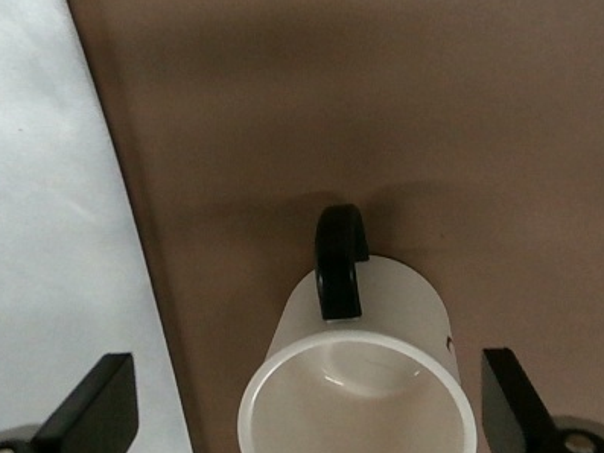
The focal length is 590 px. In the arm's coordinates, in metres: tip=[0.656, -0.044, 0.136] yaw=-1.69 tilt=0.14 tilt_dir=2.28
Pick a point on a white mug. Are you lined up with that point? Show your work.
White mug: pixel (356, 417)
Going straight down, the gripper lands at: (336, 259)
Gap right in the image ≈ 0.004 m
Gap up in the image ≈ -0.114 m
Image right, in the arm's axes = (cos(yaw), sin(yaw)) = (cos(-1.69), sin(-1.69)) = (-0.119, -0.993)
Image up, in the arm's axes = (-sin(yaw), cos(yaw)) = (0.993, -0.119)
Move = gap right × image right + gap up × image up = 0.004 × (-0.119, -0.993) + (-0.114) × (0.993, -0.119) = (-0.114, 0.010) m
New position = tip + move = (0.656, -0.044) + (-0.114, 0.010) = (0.542, -0.034) m
Distance to move = √((-0.114)² + 0.010²) = 0.114 m
Lined up (within 0.02 m)? 0.114 ≥ 0.02, so no
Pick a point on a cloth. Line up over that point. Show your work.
Cloth: pixel (2, 268)
Going straight down, the gripper lands at: (336, 259)
Gap right in the image ≈ -0.191 m
Gap up in the image ≈ -0.041 m
Image right, in the arm's axes = (cos(yaw), sin(yaw)) = (cos(-1.69), sin(-1.69)) = (-0.119, -0.993)
Image up, in the arm's axes = (-sin(yaw), cos(yaw)) = (0.993, -0.119)
Move = gap right × image right + gap up × image up = -0.191 × (-0.119, -0.993) + (-0.041) × (0.993, -0.119) = (-0.018, 0.195) m
New position = tip + move = (0.656, -0.044) + (-0.018, 0.195) = (0.638, 0.151) m
Distance to move = √((-0.018)² + 0.195²) = 0.196 m
Lined up to begin with (within 0.02 m)? 0.196 ≥ 0.02, so no
